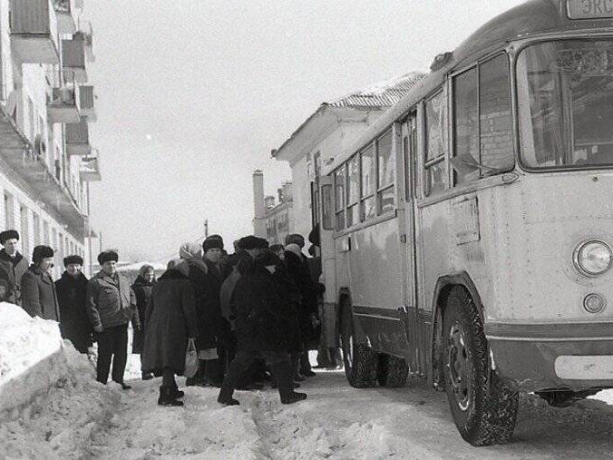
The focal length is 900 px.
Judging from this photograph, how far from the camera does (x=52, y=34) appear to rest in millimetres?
21801

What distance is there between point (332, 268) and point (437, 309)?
16.9 ft

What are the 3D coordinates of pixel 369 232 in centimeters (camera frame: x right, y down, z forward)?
(69, 3, 986)

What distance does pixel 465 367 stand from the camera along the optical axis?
6.53m

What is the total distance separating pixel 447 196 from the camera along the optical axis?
6865 millimetres

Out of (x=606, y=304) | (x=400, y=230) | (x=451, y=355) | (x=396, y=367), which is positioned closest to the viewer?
(x=606, y=304)

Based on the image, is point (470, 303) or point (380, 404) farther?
point (380, 404)

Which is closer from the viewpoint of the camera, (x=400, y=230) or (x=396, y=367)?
(x=400, y=230)

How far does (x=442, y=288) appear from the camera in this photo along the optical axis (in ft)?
23.2

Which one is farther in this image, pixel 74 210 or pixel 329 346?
pixel 74 210

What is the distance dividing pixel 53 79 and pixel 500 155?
94.6 ft

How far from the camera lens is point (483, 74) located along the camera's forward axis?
6340 millimetres

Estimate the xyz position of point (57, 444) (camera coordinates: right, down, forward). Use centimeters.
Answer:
(-191, 164, 686)

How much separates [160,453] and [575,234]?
3.59 meters

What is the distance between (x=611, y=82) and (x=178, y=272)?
5.30m

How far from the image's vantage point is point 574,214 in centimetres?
564

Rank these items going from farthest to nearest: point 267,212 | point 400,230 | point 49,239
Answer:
point 267,212 → point 49,239 → point 400,230

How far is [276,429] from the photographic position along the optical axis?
316 inches

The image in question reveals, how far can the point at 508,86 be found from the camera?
5.99 m

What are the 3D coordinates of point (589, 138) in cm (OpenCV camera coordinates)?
(182, -59, 580)

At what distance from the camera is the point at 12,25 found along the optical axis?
822 inches

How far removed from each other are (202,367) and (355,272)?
260 centimetres

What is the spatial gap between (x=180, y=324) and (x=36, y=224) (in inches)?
682
